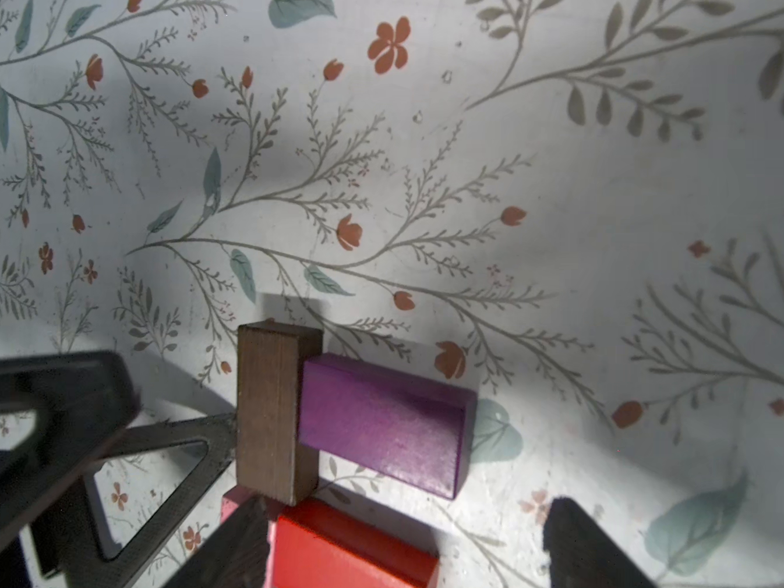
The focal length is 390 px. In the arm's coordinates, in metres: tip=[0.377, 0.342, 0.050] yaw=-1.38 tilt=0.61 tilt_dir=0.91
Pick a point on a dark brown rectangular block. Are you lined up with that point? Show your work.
Dark brown rectangular block: pixel (272, 414)
Going straight down, the gripper lands at: (448, 476)
Error right in the image ≈ -0.069 m
Error up in the image ≈ 0.008 m
Image right, in the arm's axes = (cos(yaw), sin(yaw)) = (cos(-1.38), sin(-1.38)) = (0.190, -0.982)
Image up, in the arm's axes = (-sin(yaw), cos(yaw)) = (0.982, 0.190)
Move = error right · image right + error up · image up = -0.069 · (0.190, -0.982) + 0.008 · (0.982, 0.190) = (-0.005, 0.069) m
Goal = tip + move = (0.377, 0.342) + (-0.005, 0.069) = (0.372, 0.411) m
Distance to move = √((-0.005)² + 0.069²) = 0.069 m
Lined up (within 0.02 m)? 0.069 ≥ 0.02, so no
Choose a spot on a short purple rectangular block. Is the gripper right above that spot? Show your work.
Short purple rectangular block: pixel (384, 425)
Going straight down, the gripper lands at: (448, 476)
Error right in the image ≈ -0.021 m
Error up in the image ≈ 0.011 m
Image right, in the arm's axes = (cos(yaw), sin(yaw)) = (cos(-1.38), sin(-1.38)) = (0.190, -0.982)
Image up, in the arm's axes = (-sin(yaw), cos(yaw)) = (0.982, 0.190)
Move = error right · image right + error up · image up = -0.021 · (0.190, -0.982) + 0.011 · (0.982, 0.190) = (0.007, 0.023) m
Goal = tip + move = (0.377, 0.342) + (0.007, 0.023) = (0.384, 0.365) m
Distance to move = √(0.007² + 0.023²) = 0.024 m
Lined up (within 0.02 m)? 0.024 ≥ 0.02, so no
